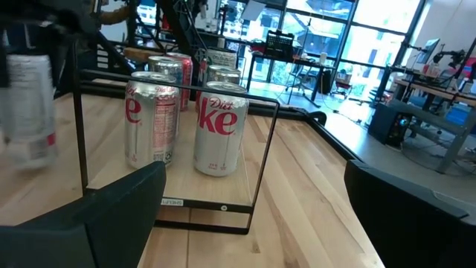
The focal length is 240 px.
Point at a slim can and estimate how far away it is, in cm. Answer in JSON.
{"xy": [224, 109], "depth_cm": 30.0}
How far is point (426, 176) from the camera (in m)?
3.00
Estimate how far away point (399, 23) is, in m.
3.98
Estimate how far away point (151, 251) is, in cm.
26.5
